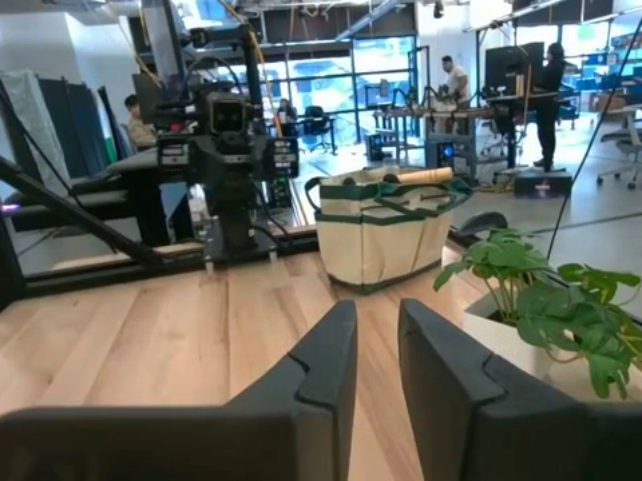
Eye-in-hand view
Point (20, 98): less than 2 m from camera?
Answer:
No
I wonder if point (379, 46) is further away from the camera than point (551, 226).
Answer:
Yes
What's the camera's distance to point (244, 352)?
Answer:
0.48 m
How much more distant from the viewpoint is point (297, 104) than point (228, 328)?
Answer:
4.76 m
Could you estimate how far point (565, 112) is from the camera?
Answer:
4.99 m
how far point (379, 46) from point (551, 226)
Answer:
3.10 m
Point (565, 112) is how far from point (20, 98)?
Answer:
5.99 m
